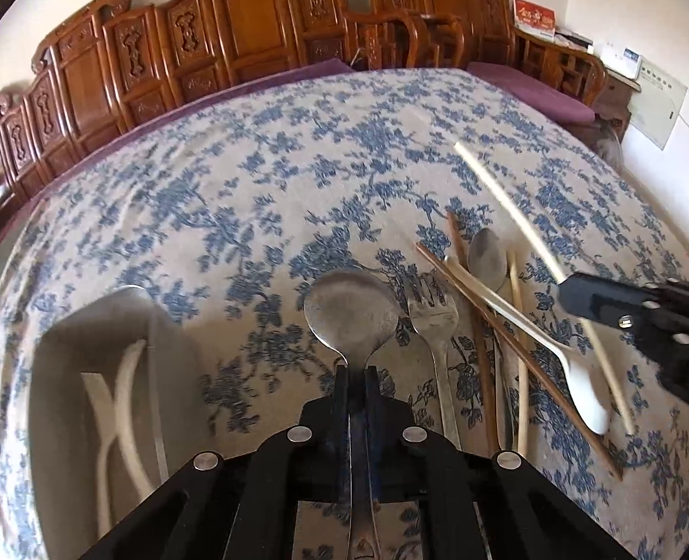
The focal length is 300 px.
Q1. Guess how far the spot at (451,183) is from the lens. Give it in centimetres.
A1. 25.4 centimetres

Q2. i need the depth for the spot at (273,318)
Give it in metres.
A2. 0.185 metres

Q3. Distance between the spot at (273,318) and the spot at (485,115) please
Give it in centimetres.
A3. 39.5 centimetres

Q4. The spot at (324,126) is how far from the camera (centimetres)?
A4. 33.9 centimetres

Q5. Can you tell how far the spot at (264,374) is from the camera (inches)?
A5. 6.4 inches

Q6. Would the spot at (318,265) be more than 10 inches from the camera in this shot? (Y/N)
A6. N

